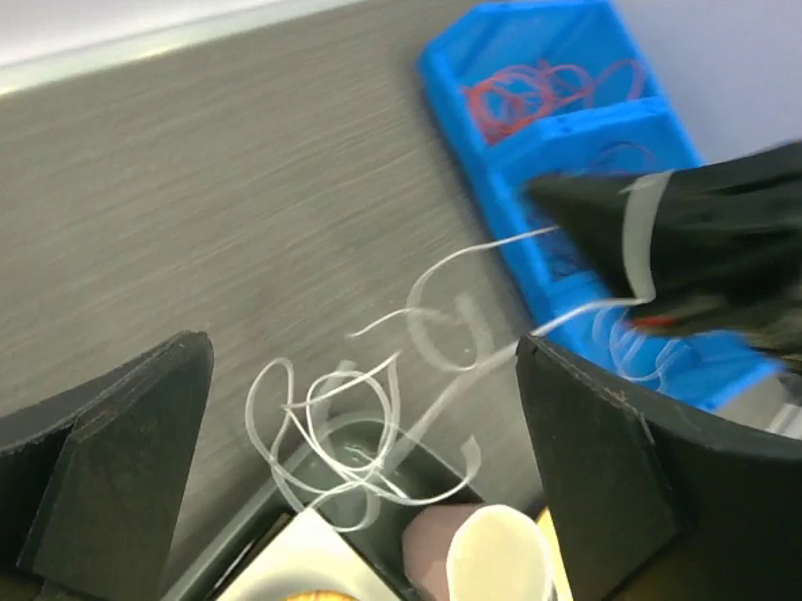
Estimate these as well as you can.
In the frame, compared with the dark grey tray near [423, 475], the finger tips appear higher.
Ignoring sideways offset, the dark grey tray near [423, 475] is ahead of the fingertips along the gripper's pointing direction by 8 cm.
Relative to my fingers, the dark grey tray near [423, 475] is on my right.
